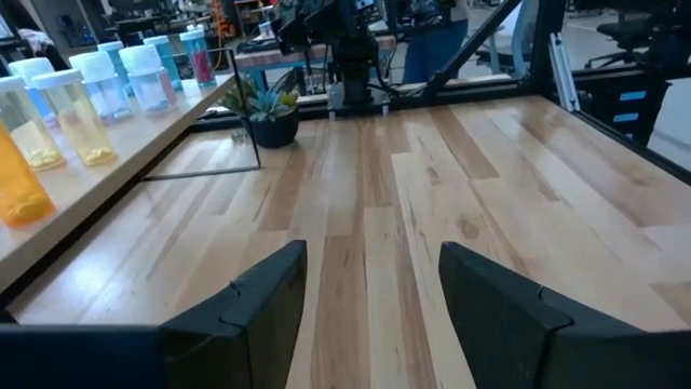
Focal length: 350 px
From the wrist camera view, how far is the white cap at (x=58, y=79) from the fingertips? 25.3 centimetres
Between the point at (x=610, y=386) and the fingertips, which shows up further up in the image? the fingertips
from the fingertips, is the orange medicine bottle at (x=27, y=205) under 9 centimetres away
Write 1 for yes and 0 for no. 0
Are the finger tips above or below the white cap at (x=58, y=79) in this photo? below
